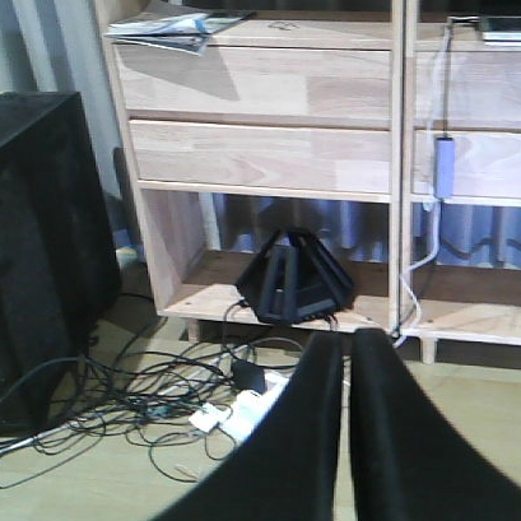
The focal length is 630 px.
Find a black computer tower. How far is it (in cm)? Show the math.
Pixel: (37, 278)
Edges: (36, 93), (36, 428)
Span in pixels = 428 - 93 = 335 px
Actual span: about 78.3 cm
Depth = focal length * actual span / span in pixels = 630 * 78.3 / 335 = 147.3 cm
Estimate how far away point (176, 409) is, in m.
1.398
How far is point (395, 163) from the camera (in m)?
1.264
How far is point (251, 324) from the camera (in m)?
1.546
